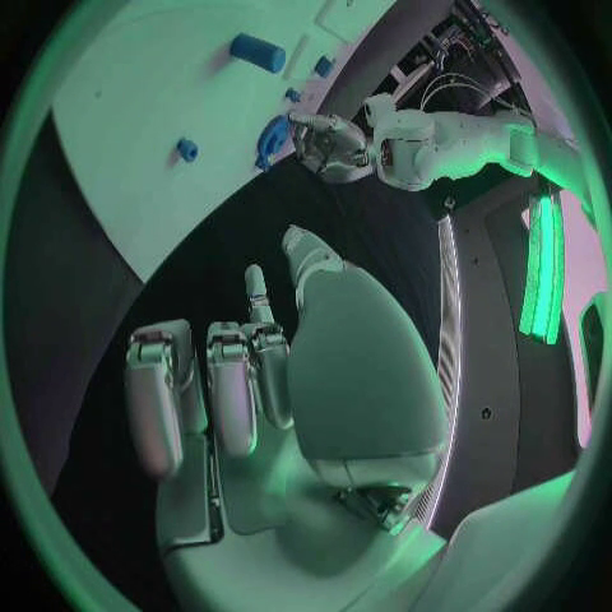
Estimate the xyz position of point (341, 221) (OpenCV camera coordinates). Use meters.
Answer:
(0.215, -0.372, 0.881)

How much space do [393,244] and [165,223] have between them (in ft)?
4.31

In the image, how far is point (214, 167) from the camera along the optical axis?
16.5 cm

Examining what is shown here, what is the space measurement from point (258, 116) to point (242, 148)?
42 millimetres

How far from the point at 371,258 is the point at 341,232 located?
0.802ft

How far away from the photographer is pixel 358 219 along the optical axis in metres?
0.97

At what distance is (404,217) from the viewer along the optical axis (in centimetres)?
134.6

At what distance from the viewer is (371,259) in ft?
3.13

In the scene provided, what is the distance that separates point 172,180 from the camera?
113 mm

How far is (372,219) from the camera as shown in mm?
1052

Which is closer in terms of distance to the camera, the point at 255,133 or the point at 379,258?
the point at 255,133

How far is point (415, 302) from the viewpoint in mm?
1141

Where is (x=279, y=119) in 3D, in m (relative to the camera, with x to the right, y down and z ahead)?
(-0.033, -0.221, 0.194)

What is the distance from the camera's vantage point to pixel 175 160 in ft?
0.32

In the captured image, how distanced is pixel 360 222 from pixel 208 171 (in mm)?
977

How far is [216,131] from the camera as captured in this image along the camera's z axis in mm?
120

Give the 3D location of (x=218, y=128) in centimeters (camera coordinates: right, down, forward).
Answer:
(-8.0, -13.7, 11.8)

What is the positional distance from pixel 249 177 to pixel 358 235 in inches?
31.67

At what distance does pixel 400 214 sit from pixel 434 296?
2.315 ft
